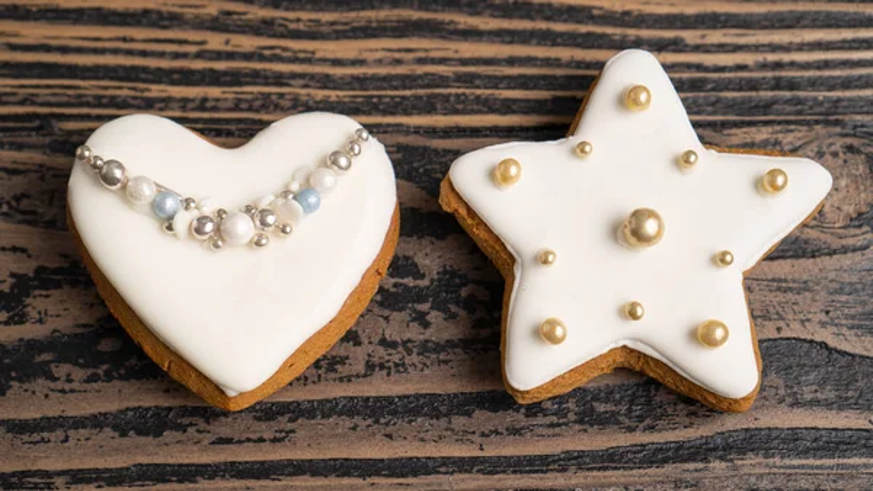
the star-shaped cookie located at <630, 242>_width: 0.070 meters.
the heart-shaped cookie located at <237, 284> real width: 0.067 meters.
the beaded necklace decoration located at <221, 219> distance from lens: 0.264 meters.
